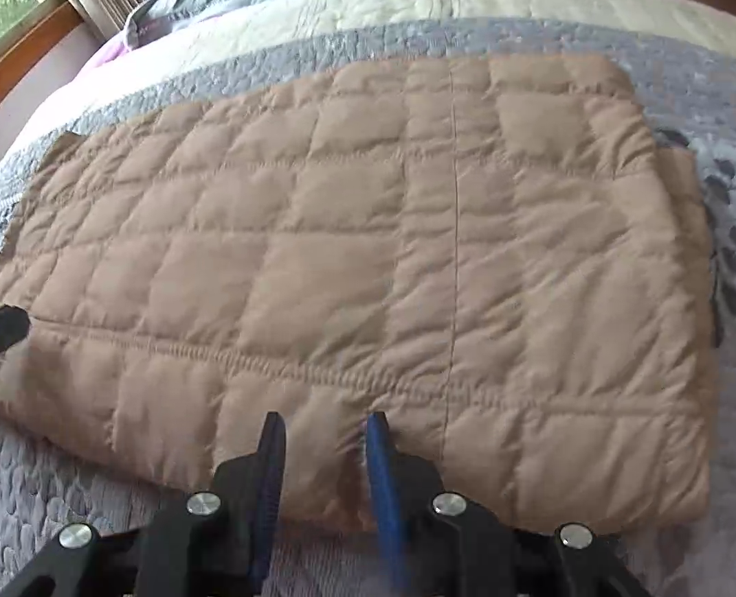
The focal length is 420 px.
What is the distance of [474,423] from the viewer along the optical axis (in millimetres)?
121

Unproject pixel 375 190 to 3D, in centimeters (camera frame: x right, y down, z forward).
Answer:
(0.4, -4.8, 18.2)

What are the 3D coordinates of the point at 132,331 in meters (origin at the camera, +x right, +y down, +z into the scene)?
(-0.106, 0.014, 0.168)

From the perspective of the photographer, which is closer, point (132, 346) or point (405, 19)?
point (132, 346)

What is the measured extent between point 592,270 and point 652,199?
5.3 centimetres

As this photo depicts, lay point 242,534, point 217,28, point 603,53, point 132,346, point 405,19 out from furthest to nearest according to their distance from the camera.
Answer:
point 217,28 → point 405,19 → point 603,53 → point 132,346 → point 242,534

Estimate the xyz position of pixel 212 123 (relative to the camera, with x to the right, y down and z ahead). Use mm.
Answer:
(-99, -117, 247)

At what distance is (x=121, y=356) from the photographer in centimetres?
16.2

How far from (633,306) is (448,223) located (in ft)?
0.26

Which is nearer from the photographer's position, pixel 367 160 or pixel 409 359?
pixel 409 359

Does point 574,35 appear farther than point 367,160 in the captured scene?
Yes

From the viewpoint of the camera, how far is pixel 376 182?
7.24 inches

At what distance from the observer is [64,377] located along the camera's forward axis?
0.17 m

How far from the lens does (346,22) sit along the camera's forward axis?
37.6 cm

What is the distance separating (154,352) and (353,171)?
12.0 cm

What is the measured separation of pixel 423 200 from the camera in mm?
173

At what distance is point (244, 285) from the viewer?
0.17 meters

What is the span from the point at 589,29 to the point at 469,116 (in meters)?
0.25

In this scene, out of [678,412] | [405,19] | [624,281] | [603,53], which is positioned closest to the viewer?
[678,412]

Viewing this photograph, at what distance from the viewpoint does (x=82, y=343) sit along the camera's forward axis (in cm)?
17.1

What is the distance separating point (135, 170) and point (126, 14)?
6.088ft

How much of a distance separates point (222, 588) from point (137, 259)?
0.18 metres

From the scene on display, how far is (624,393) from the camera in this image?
114 millimetres
